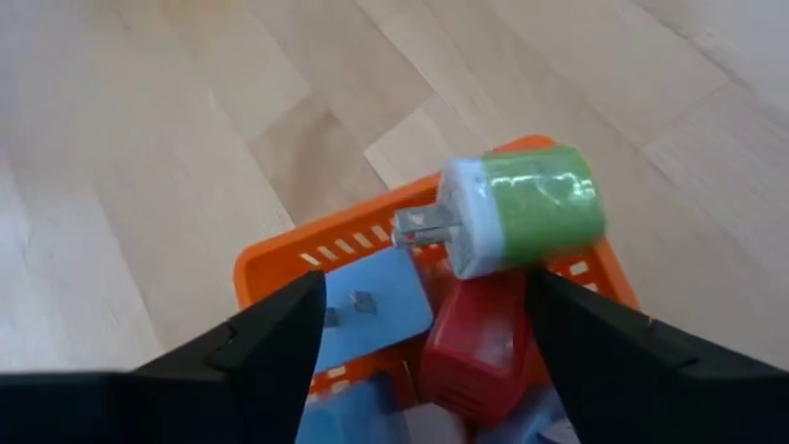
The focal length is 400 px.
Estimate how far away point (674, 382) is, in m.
0.058
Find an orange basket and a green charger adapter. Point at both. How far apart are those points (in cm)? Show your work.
Orange basket: pixel (296, 252), depth: about 13.1 cm
Green charger adapter: pixel (530, 211), depth: about 9.4 cm
Offset across the image: about 6.5 cm
Depth offset = 13.1 - 9.4 = 3.7 cm
Total distance = sqrt(offset across the image^2 + depth offset^2) = sqrt(6.5^2 + 3.7^2) = 7.5 cm
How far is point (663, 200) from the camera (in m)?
0.158
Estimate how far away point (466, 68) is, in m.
0.192
